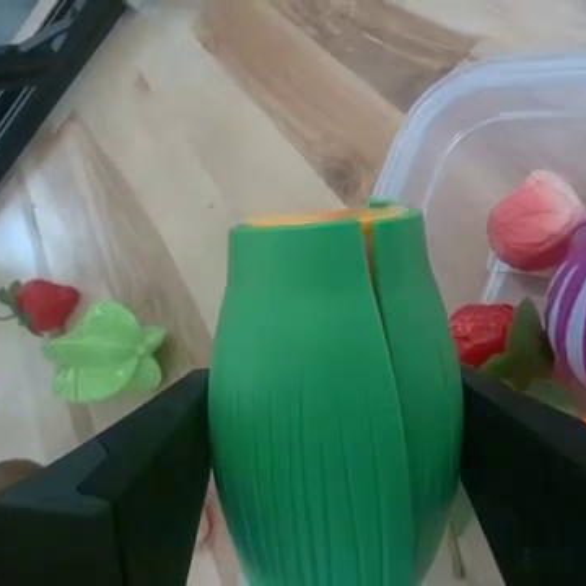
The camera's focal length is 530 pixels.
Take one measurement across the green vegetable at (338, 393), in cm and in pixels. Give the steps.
Physical size ≈ 4.2 cm
Opposite edges: (209, 393), (461, 393)
Size in pixels = 461 − 209 = 252 px
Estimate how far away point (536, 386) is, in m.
0.138
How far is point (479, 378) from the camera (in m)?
0.097
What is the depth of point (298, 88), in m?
0.268
